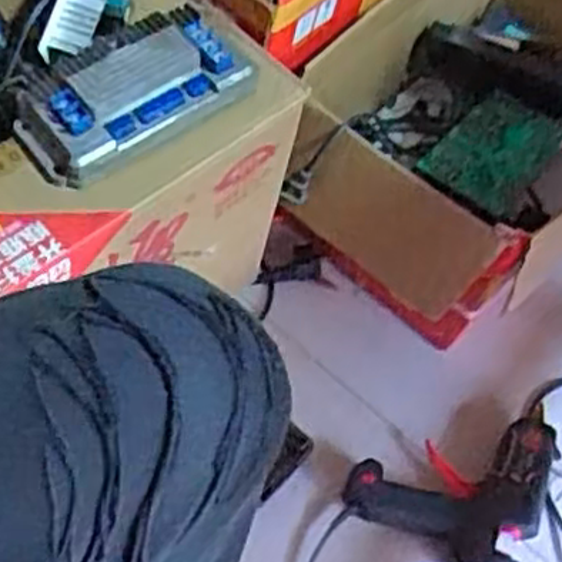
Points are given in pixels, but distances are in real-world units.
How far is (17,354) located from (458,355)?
0.655m

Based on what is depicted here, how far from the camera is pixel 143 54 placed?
0.682 m

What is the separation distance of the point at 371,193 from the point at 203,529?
50.1 cm

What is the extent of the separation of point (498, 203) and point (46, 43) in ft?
1.573

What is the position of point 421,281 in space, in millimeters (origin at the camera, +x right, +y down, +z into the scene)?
(120, 0, 859)

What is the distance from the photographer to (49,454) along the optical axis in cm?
34.3

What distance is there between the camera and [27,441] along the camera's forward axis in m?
0.345

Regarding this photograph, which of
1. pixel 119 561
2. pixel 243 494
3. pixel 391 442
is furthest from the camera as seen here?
pixel 391 442

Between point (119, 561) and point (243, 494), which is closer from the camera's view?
point (119, 561)

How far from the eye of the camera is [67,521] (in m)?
0.342

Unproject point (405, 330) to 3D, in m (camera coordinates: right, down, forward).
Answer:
(0.118, 0.048, 0.954)

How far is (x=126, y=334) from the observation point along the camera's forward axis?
1.175 ft

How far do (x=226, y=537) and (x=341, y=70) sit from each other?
22.62 inches

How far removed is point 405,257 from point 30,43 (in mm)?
369

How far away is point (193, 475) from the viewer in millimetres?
357

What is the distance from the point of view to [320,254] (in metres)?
0.976

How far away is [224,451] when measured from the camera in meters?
0.364

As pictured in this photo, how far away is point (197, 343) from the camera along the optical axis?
0.370m

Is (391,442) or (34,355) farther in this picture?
(391,442)

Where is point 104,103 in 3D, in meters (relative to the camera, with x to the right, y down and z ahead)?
(-0.123, -0.124, 0.658)

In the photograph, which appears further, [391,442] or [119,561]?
[391,442]

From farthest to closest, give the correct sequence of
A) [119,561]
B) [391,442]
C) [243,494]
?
1. [391,442]
2. [243,494]
3. [119,561]

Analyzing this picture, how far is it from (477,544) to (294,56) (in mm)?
454
